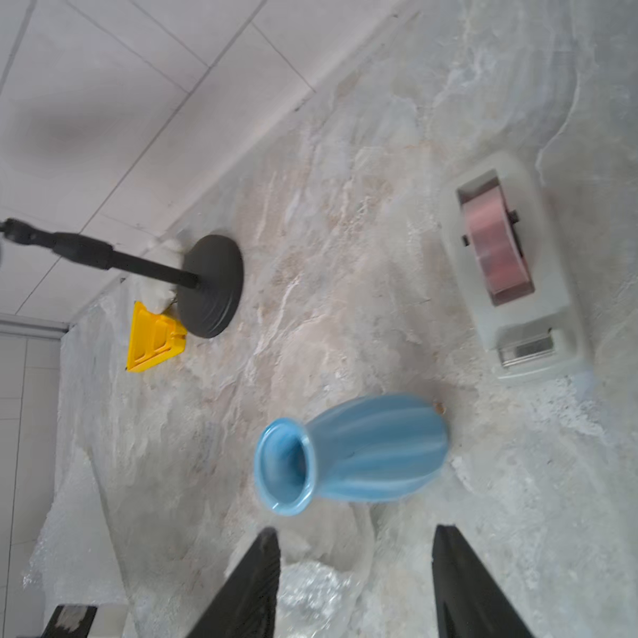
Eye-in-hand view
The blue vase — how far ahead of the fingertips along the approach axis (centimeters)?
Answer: Close to 7.1 cm.
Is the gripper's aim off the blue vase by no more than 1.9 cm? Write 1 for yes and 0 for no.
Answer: 0
